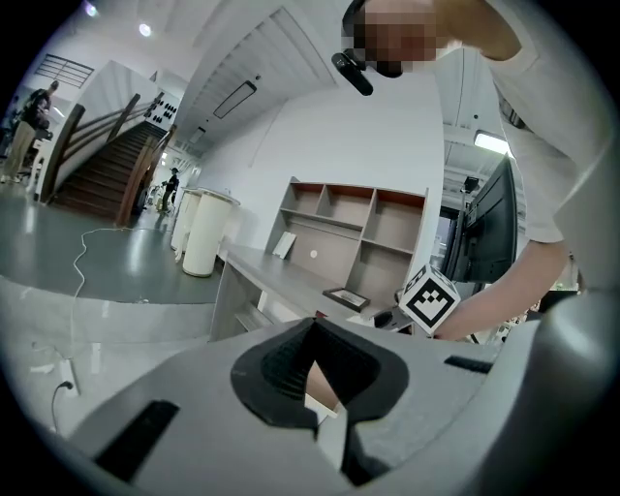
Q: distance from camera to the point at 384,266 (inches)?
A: The camera is 29.0 inches from the point at 384,266.
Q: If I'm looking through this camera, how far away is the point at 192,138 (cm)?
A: 258.9 centimeters or so.
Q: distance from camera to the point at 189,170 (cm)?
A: Looks like 402.0 centimeters.
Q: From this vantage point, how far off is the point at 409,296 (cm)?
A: I'd estimate 17.8 centimeters.
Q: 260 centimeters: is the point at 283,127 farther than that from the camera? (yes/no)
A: No
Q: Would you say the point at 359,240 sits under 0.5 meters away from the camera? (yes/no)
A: No
